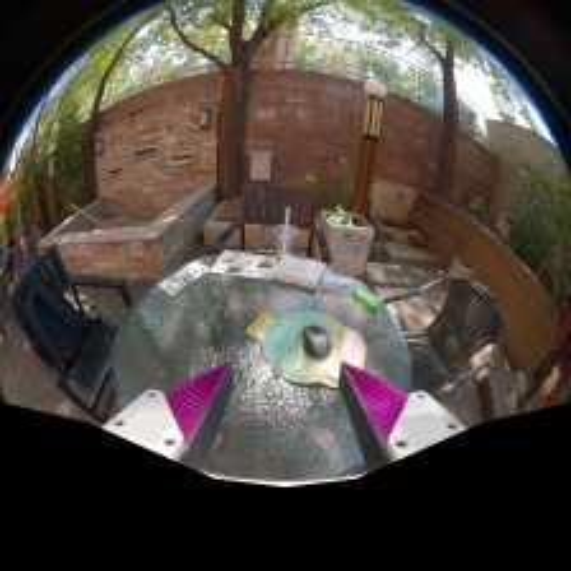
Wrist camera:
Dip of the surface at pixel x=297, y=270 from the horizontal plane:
3°
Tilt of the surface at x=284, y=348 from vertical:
90°
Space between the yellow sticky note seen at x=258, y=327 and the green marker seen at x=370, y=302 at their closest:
260 mm
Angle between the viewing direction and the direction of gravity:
53°
